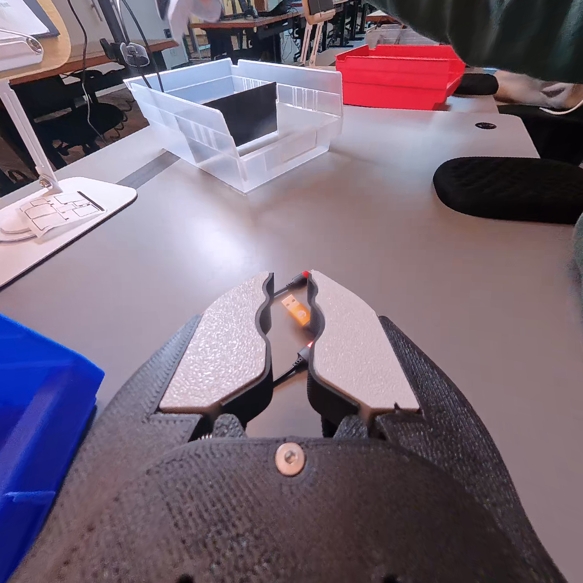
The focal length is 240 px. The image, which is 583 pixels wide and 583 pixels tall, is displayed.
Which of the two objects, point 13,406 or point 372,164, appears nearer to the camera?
point 13,406

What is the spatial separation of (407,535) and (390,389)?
32 mm

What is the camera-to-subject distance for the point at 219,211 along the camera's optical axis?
1.069 feet

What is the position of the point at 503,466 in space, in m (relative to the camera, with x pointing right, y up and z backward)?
(0.046, -0.038, -0.053)

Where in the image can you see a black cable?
[298, 281]

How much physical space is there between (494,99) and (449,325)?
32.94 inches

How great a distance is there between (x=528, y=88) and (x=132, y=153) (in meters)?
0.990

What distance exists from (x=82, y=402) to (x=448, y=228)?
35.9 cm

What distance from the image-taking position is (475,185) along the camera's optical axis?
0.297m

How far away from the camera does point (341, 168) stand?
386mm

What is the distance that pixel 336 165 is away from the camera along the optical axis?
391 millimetres

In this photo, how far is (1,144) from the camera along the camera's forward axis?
1.535 meters

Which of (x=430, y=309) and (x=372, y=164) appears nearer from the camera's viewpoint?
(x=430, y=309)

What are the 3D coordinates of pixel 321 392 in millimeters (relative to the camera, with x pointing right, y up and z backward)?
(9, -29, -71)

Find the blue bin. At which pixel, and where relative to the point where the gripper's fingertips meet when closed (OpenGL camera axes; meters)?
(34, 410), offset (-0.131, -0.070, 0.019)

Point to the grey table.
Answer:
(378, 236)

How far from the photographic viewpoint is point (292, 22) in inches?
117.42

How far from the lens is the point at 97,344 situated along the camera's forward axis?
206mm

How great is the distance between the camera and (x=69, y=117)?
1593mm

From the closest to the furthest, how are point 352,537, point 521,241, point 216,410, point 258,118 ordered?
1. point 352,537
2. point 216,410
3. point 521,241
4. point 258,118
